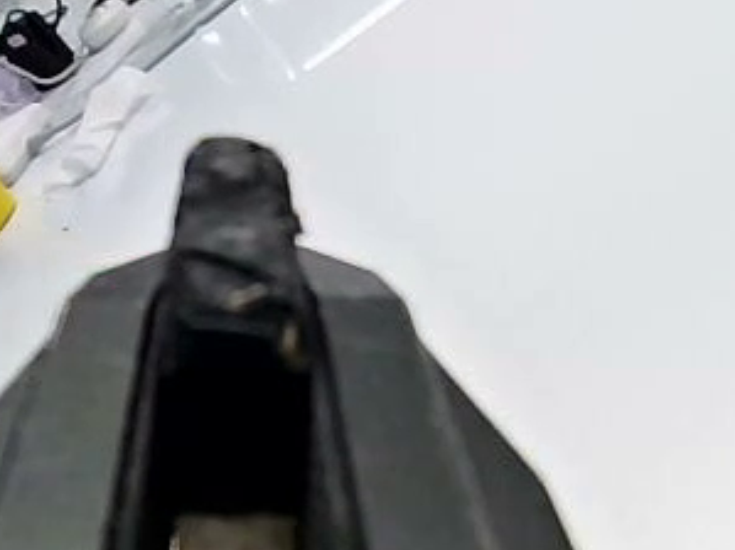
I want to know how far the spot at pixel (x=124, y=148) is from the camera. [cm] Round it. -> around 48 centimetres
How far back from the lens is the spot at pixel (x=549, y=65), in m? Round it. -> around 0.29 metres
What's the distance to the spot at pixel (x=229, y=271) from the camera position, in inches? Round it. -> around 3 inches
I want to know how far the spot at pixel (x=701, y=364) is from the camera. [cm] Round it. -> around 18 centimetres
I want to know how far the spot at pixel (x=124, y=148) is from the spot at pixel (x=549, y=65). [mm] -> around 298 millimetres
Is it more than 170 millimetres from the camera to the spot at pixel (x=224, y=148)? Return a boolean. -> false
